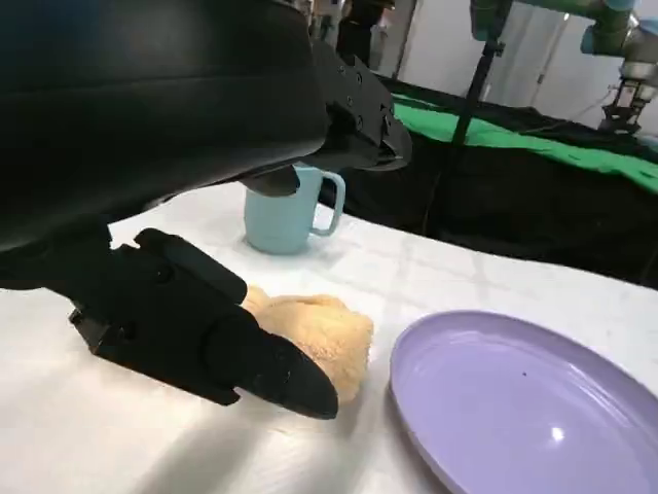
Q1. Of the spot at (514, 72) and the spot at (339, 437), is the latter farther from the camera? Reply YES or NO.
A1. NO

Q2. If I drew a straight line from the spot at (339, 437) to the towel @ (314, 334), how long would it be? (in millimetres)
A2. I get 66 millimetres.

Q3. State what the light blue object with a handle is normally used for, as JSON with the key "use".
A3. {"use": "holding drinks"}

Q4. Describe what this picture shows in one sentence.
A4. A black robot gripper reaches over a white tabletop holding a light blue mug, a fuzzy tan cloth-like item and a purple plate, with other robotic equipment in the background.

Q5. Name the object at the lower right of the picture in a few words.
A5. a purple plate

